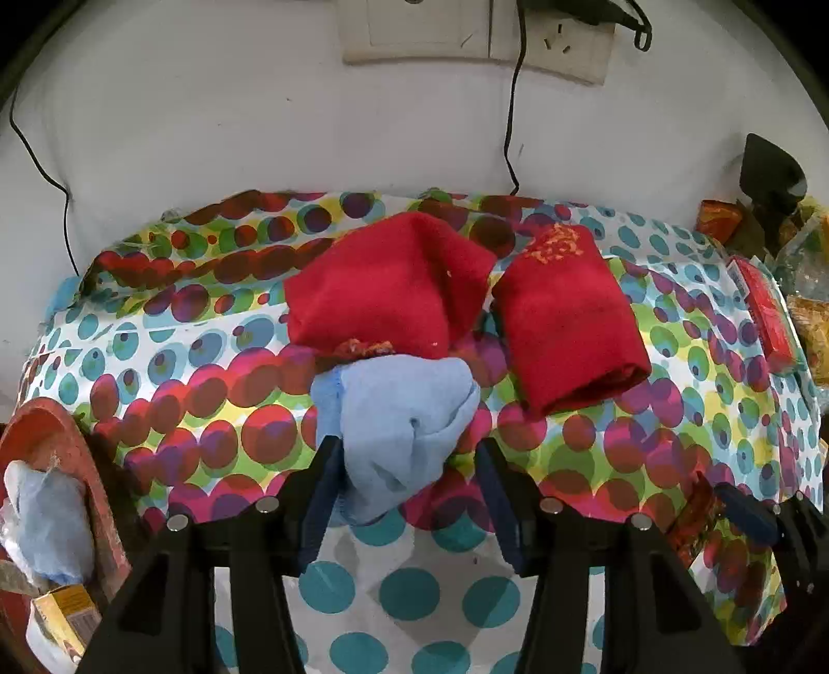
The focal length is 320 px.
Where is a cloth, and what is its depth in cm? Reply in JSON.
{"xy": [398, 412], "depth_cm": 10.7}
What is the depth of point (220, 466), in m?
0.129
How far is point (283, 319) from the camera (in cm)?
17.1
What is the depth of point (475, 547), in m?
0.112
